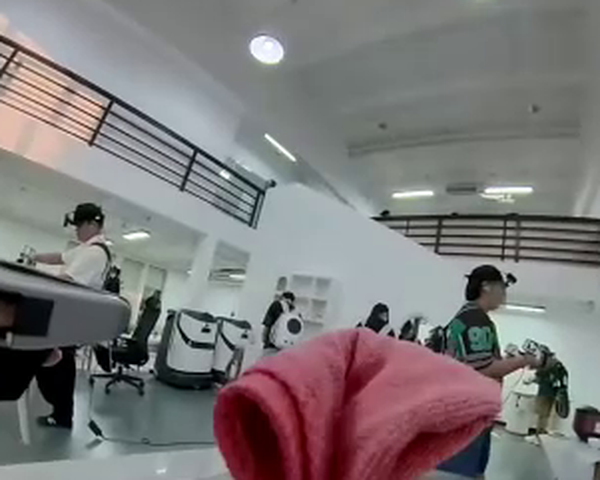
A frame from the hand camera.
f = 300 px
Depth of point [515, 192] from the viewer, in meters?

Maybe 6.90 meters.

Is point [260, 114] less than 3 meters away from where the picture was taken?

nope

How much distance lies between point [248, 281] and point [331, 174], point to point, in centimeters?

It's about 405 centimeters.

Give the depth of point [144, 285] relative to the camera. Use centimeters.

785 centimeters, roughly.

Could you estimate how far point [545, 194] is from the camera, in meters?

It's roughly 6.49 meters from the lens.

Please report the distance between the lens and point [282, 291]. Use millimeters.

Roughly 4661 millimeters.

